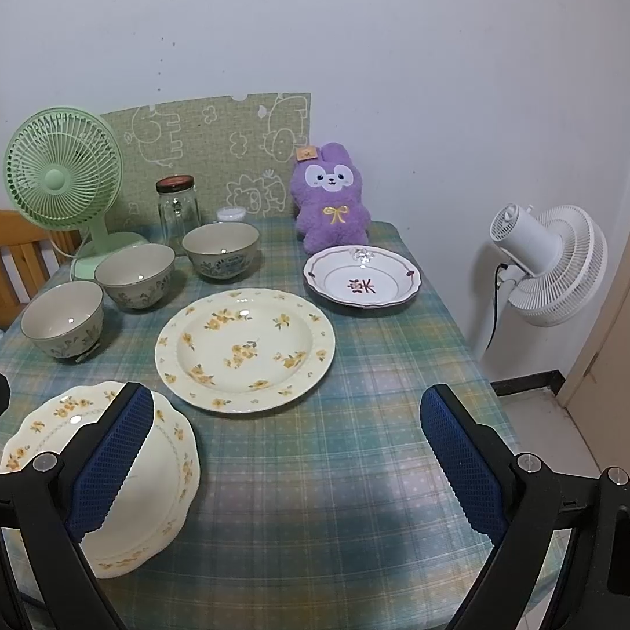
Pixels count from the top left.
Would it be wrong to deny that the green fan is to the left of the purple plush toy, from the camera's perspective?
Yes
If the image is given a quarter turn counterclockwise, would the purple plush toy end up above or below the green fan?
Above
